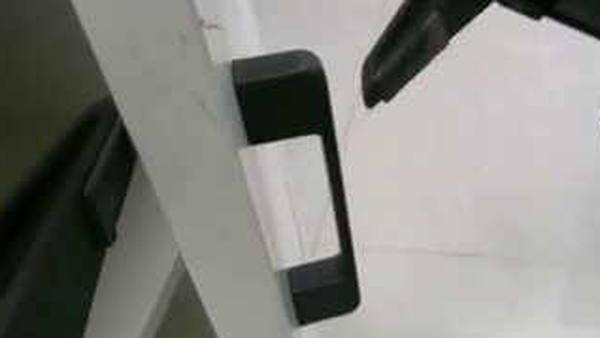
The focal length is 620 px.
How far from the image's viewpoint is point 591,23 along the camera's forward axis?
198 mm

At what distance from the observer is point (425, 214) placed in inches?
32.86

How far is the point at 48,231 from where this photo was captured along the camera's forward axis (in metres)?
0.091

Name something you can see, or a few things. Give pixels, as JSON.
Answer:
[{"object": "black door handle", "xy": [321, 189]}]

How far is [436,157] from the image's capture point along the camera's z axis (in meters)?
0.849

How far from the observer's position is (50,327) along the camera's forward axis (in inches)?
3.51

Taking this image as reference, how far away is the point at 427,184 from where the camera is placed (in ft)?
2.763

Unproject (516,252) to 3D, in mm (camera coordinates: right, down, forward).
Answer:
(282, 109, 803)

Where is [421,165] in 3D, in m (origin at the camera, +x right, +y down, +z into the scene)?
(0.165, -0.004, 0.844)

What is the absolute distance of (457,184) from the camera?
84.0cm

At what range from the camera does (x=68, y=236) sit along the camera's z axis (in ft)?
0.319
